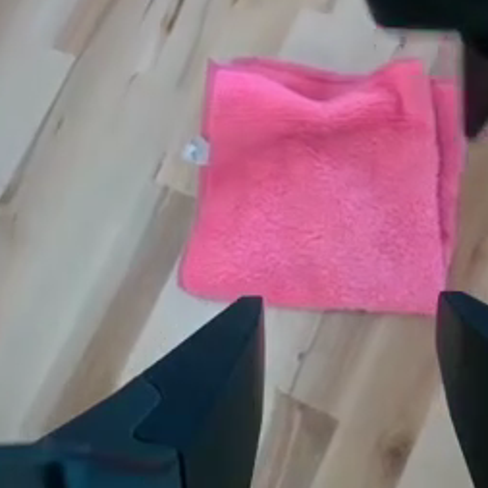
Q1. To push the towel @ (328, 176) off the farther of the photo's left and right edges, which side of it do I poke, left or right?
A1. right

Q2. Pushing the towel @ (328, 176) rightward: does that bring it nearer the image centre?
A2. no

